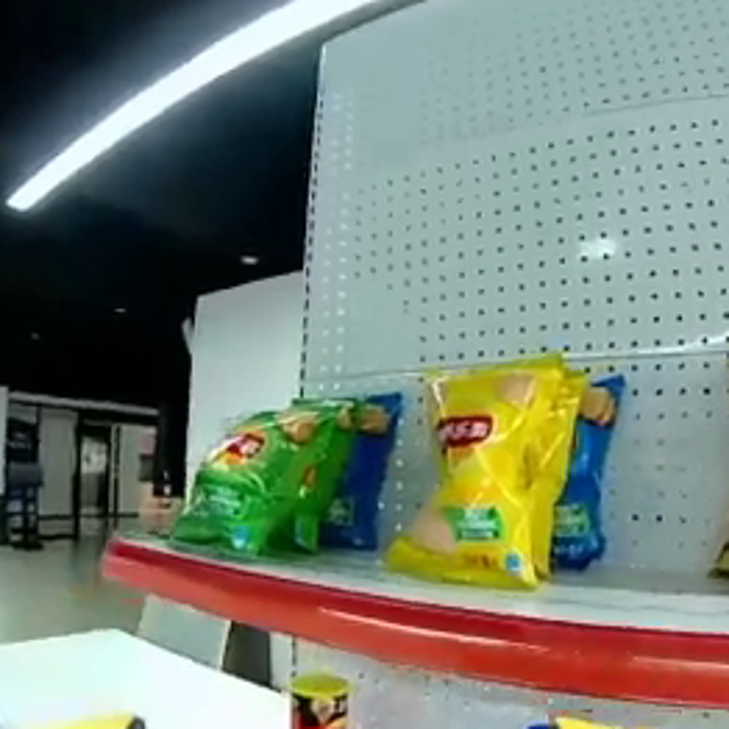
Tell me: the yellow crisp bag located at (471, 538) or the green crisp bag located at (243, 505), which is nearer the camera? The yellow crisp bag.
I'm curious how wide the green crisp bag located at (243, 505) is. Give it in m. 0.096 m.
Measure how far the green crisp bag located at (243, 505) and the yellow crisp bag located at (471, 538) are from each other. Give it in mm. 213 mm.
